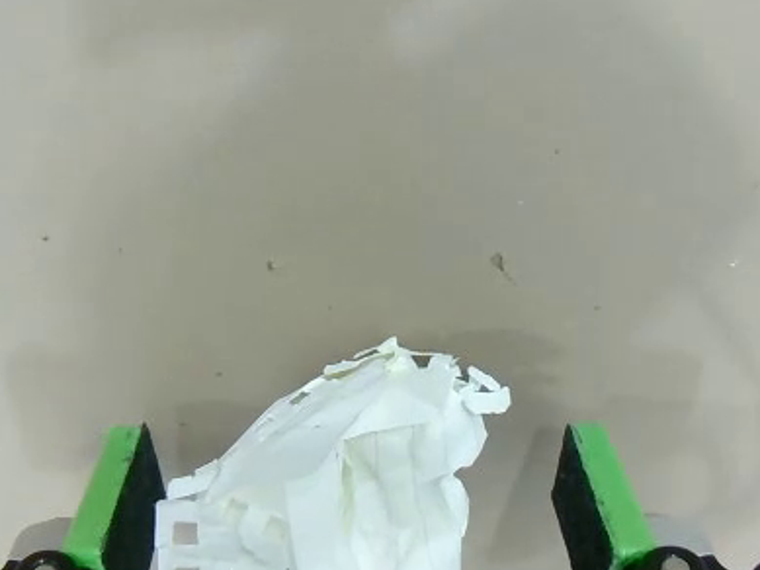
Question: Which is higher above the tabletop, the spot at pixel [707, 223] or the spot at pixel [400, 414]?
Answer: The spot at pixel [400, 414] is higher.

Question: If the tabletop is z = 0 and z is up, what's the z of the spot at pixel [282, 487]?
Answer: It's 1.2 inches up.

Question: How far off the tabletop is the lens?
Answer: The camera is at 4.8 inches.

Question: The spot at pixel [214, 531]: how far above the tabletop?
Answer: Its height is 1.2 inches.

